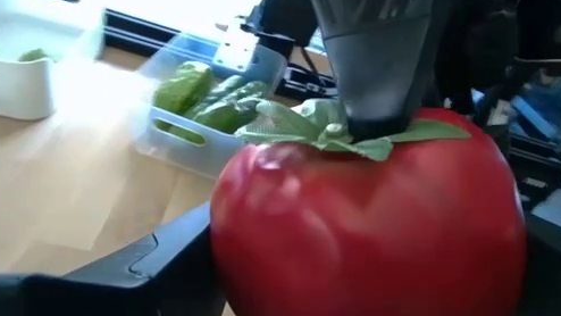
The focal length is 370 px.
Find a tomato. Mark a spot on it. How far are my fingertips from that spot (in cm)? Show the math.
Where the fingertips would meet: pixel (347, 207), depth ≈ 11.0 cm
Tomato: pixel (369, 248), depth ≈ 6.4 cm
Ahead = object depth - fingertip depth = 6.4 - 11.0 = -4.6 cm
Right of the fingertips ≈ 0.0 cm
Down from the fingertips ≈ -0.1 cm
Straight-line distance = sqrt(ahead^2 + right^2 + down^2) = sqrt((-4.6)^2 + 0.0^2 + (-0.1)^2) = 4.6 cm
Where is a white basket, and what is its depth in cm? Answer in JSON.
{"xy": [13, 18], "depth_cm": 47.6}
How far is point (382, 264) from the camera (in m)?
0.064
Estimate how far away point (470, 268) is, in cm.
6.5
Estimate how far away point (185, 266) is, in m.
0.072
